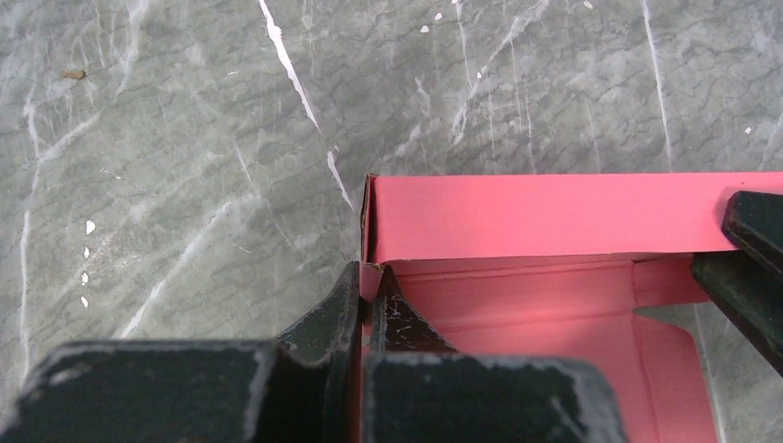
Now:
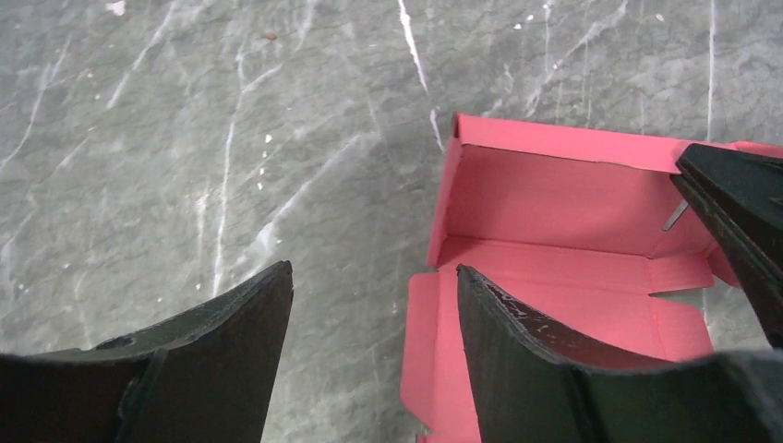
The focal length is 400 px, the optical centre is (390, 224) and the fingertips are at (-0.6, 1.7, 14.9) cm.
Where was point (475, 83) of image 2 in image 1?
[381, 108]
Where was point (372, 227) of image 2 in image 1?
[267, 333]
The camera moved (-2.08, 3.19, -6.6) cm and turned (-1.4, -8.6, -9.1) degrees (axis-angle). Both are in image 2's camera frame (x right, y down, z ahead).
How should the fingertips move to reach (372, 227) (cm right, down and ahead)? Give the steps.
Same point in image 1: (267, 333)
Lens distortion: small
With the camera's turn undone = (267, 333) rotated by (1.4, 8.6, 9.1) degrees = (316, 304)
Parallax in y = 304 − 227 = 77 px
Pixels from centre = 304 − 224 = 80 px
Depth = (focal length × move down − pixels from centre × move ahead) / parallax = (400 × 3.19 − 80 × (-6.6)) / 77 = (1276 − (-528)) / 77 = 1804 / 77 = 23.4 cm
Right of the camera = (x − centre x) × depth / focal length = (372 − 390) × 23.4 / 400 = -1.1 cm
Down from the camera = (y − centre y) × depth / focal length = (227 − 224) × 23.4 / 400 = 0.2 cm
From the fingertips = (right, down, depth) − fingertips = (-1.1, 0.2, 23.4) − (-0.6, 1.7, 14.9) = (-0.5, -1.5, 8.5) cm
Between the fingers? no
